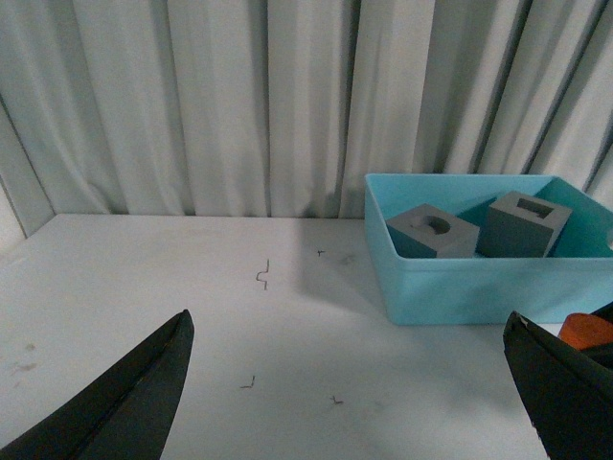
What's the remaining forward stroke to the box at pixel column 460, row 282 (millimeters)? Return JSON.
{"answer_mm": 262}
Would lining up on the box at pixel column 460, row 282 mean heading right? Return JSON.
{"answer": true}
